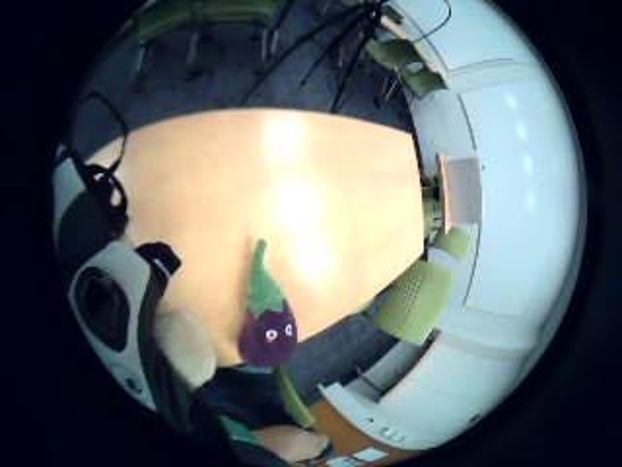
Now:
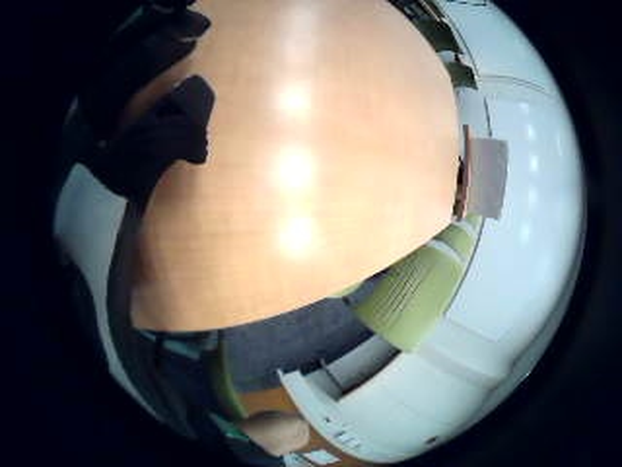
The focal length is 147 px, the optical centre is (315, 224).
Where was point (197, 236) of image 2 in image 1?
[308, 318]
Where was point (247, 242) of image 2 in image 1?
[318, 315]
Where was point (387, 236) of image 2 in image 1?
[361, 295]
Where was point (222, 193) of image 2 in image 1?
[312, 308]
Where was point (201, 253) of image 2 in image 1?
[309, 321]
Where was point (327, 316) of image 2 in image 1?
[354, 329]
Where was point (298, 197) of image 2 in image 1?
[328, 301]
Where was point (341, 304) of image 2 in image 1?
[362, 318]
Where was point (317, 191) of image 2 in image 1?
[332, 297]
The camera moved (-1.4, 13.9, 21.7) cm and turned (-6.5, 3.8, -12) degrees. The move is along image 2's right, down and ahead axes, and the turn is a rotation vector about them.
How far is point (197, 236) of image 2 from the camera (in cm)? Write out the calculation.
In image 1: (308, 318)
Lens distortion: too large to triangulate
Depth ≈ 5.4 cm
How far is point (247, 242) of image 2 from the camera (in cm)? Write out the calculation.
In image 1: (318, 315)
Lens distortion: too large to triangulate
Depth ≈ 6.8 cm
